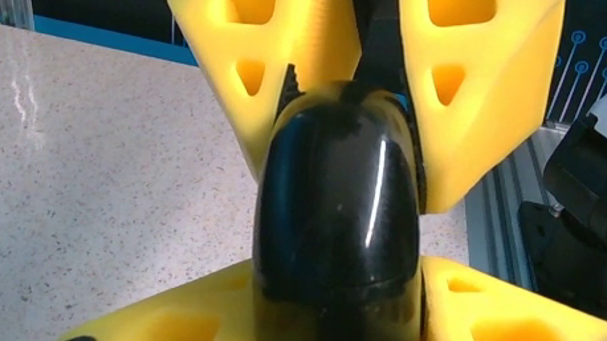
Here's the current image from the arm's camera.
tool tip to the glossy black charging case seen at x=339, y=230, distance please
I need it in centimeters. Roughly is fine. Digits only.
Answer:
4
